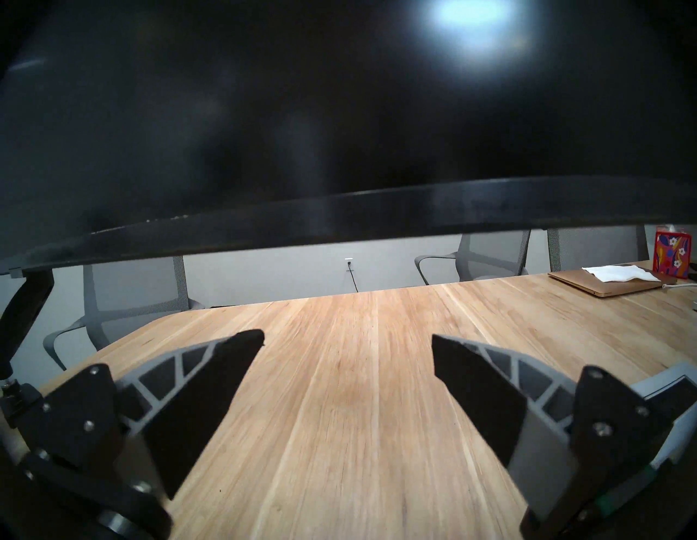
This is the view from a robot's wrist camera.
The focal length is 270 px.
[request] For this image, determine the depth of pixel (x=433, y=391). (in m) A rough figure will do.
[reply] It's roughly 0.30 m from the lens.
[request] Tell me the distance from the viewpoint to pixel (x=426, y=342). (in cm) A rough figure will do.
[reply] That's 42 cm.
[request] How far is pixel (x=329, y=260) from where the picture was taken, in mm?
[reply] I'd say 2465 mm.
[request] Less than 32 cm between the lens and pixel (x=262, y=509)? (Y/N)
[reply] Y
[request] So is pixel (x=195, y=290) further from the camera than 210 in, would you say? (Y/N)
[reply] N
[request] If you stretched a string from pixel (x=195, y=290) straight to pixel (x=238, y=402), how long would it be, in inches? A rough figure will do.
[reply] Around 96 in.
